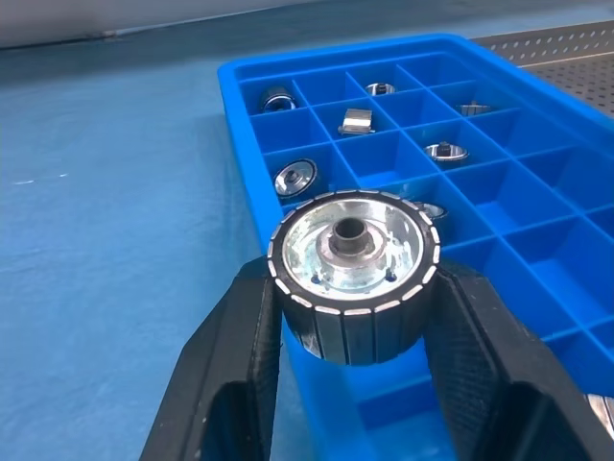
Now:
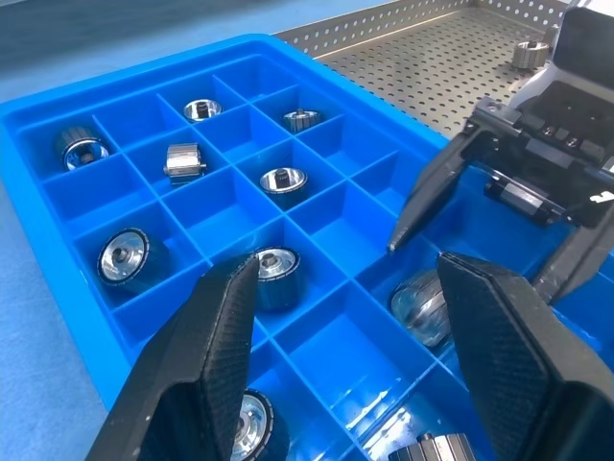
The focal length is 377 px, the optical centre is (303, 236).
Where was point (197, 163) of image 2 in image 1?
[368, 125]
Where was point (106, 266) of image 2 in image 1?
[279, 181]
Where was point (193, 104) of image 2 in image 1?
[374, 85]
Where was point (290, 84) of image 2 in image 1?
[468, 78]
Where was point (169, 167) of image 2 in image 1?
[344, 124]
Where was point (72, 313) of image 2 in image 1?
[254, 191]
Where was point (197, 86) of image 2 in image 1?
[380, 71]
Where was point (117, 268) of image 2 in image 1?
[286, 185]
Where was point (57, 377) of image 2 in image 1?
[220, 258]
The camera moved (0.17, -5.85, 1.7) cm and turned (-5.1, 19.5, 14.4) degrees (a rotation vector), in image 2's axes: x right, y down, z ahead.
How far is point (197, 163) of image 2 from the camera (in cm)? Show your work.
In image 1: (368, 125)
Lens distortion: small
Without the rotation = (368, 125) rotated by (5.1, -19.5, -14.4) degrees = (204, 89)
Shift in y = 89 - 163 = -74 px
Pixels from centre = 89 - 236 = -147 px
Depth = (focal length * move down - pixels from centre * move ahead) / shift = (377 * (-5.85) - (-147) * 1.7) / (-74) = (-2205.45 - (-249.9)) / (-74) = -1955.55 / (-74) = 26.4 cm
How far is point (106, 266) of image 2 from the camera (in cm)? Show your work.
In image 1: (279, 181)
Lens distortion: small
Without the rotation = (279, 181) rotated by (5.1, -19.5, -14.4) degrees = (122, 165)
Shift in y = 165 - 266 = -101 px
Pixels from centre = 165 - 236 = -71 px
Depth = (focal length * move down - pixels from centre * move ahead) / shift = (377 * (-5.85) - (-71) * 1.7) / (-101) = (-2205.45 - (-120.7)) / (-101) = -2084.75 / (-101) = 20.6 cm
